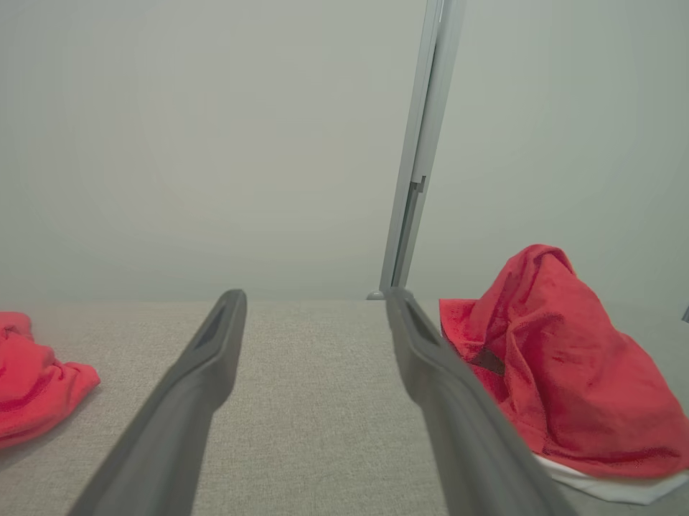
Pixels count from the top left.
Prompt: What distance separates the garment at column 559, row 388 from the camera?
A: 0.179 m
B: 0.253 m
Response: B

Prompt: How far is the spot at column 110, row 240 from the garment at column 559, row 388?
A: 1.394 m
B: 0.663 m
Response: B

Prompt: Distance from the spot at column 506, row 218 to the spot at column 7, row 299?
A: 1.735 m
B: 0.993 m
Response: B

